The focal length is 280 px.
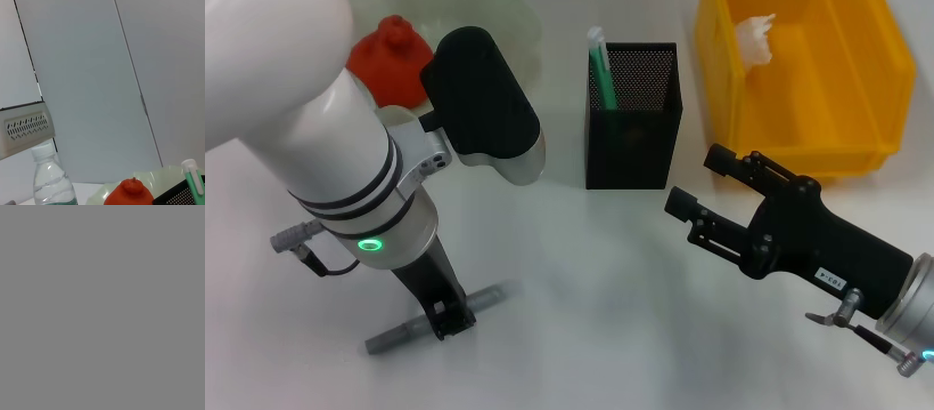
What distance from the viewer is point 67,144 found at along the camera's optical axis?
903 mm

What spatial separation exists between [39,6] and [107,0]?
286 mm

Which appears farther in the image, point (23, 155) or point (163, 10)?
point (23, 155)

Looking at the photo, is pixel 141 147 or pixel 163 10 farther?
pixel 141 147

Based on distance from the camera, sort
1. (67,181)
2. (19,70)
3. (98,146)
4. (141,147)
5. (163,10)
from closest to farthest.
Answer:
(67,181), (163,10), (141,147), (98,146), (19,70)

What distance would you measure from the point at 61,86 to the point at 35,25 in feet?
0.716

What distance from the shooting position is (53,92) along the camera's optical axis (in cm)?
90.5

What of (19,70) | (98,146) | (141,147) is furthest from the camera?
(19,70)

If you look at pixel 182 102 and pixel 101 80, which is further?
pixel 101 80

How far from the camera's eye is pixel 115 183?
0.583m

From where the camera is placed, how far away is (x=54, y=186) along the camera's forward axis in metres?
0.410

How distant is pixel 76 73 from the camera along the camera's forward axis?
2.628ft

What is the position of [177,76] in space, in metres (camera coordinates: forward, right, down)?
(0.579, 0.148, -0.053)

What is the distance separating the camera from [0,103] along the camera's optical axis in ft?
2.820

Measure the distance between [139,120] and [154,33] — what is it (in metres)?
0.200

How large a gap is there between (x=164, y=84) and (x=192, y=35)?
0.113 meters

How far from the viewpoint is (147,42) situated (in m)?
0.611

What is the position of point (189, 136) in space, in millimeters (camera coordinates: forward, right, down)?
(588, 175, 69)

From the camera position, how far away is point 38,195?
411 mm

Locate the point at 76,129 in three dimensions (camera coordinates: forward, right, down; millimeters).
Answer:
(855, -79, 82)

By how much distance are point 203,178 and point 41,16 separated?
2.347ft

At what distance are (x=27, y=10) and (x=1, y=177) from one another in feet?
1.725

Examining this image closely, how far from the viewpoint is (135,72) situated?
2.138ft
